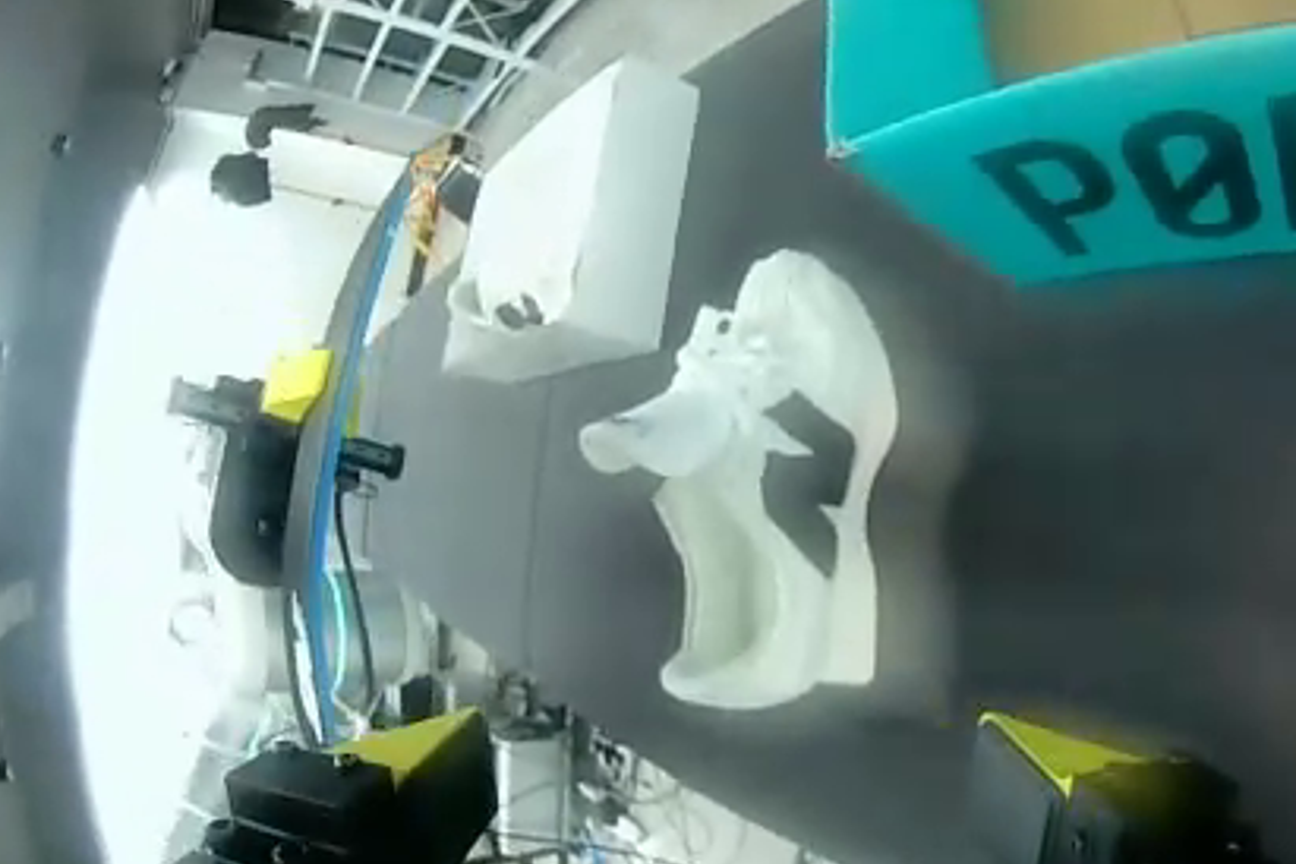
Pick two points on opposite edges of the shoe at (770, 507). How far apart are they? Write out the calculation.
True size ≈ 24.2 cm
Edge pixels: (700, 309), (833, 683)
Size in the image = sqrt((833 - 700)^2 + (683 - 309)^2) = 397 px
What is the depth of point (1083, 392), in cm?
30.9
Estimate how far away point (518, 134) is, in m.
3.620
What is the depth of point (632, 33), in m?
2.627
